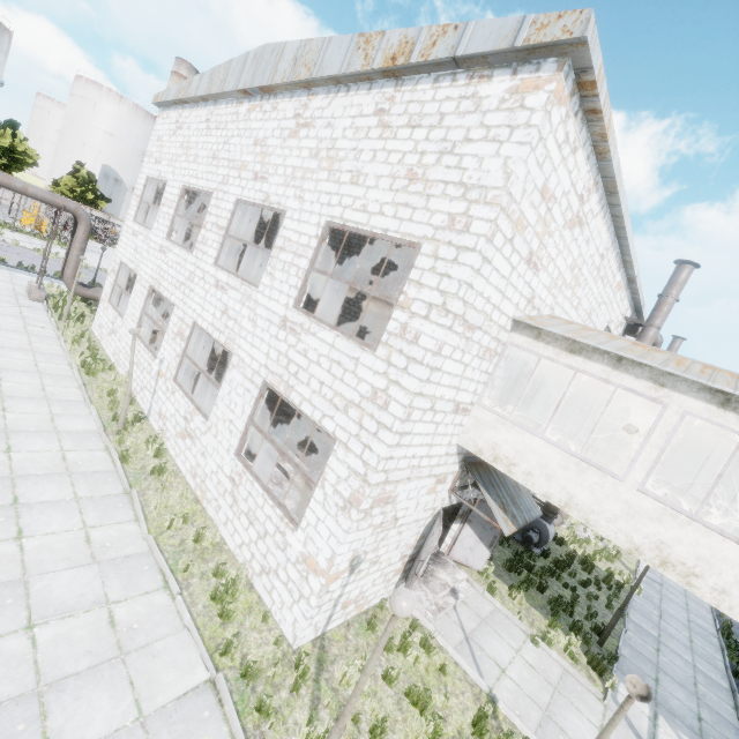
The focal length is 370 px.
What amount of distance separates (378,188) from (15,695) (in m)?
9.68

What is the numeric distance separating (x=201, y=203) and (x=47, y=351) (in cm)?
1019

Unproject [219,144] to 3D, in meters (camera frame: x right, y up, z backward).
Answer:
(-5.02, 7.54, -12.40)

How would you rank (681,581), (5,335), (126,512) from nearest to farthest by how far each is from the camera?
(681,581) < (126,512) < (5,335)

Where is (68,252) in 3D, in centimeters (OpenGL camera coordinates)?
(-1620, 631, -1991)

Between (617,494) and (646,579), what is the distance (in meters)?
16.5

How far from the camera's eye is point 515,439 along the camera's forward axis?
25.0 ft

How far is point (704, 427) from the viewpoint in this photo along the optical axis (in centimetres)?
844

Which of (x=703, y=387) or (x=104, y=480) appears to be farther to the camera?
(x=104, y=480)

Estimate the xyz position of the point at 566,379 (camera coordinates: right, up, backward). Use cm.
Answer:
(684, -34, -1284)

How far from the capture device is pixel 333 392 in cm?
743

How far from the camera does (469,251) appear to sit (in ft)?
19.6

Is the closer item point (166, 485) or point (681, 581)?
point (681, 581)

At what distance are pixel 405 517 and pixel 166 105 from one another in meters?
19.5

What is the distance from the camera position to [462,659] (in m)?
8.34

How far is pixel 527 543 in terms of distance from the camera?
49.7ft

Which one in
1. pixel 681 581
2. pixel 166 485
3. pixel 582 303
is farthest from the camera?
pixel 582 303

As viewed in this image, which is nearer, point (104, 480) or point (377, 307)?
point (104, 480)

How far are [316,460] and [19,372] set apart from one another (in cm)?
1029

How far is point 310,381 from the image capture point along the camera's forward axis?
7.90m

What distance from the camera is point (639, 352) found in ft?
22.6

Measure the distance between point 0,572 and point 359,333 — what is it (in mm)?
15665

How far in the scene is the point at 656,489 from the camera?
880cm
